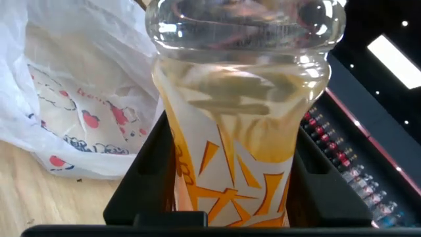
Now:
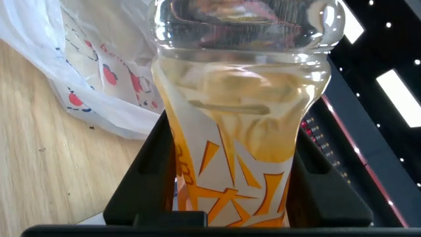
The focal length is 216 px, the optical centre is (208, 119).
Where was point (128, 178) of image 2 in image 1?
on the gripper
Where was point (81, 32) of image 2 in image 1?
[56, 83]
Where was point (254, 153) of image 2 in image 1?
moved
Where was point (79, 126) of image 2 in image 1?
[66, 184]
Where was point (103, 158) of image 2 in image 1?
[95, 208]
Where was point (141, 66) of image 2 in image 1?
[122, 96]
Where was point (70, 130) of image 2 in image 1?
[57, 191]
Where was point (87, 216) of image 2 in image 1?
out of view
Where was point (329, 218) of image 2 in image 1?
on the gripper
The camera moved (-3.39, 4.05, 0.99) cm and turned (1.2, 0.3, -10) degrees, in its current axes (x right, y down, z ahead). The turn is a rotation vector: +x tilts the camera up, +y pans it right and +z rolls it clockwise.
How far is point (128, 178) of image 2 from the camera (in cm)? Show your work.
Same point in image 1: it moves with the camera, so can't triangulate
Estimated depth ≈ 7.6 cm
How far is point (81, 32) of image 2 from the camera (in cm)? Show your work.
Same point in image 1: (56, 83)
Lens distortion: small
Without the rotation = (56, 83) rotated by (-1.2, -0.3, 10) degrees = (63, 62)
Shift in y = 62 - 32 = 30 px
Pixels from centre = 62 - 119 = -57 px
Depth = (focal length * move down - pixels from centre * move ahead) / shift = (216 * 4.05 - (-57) * 0.99) / 30 = (874.8 - (-56.43)) / 30 = 931.23 / 30 = 31.0 cm
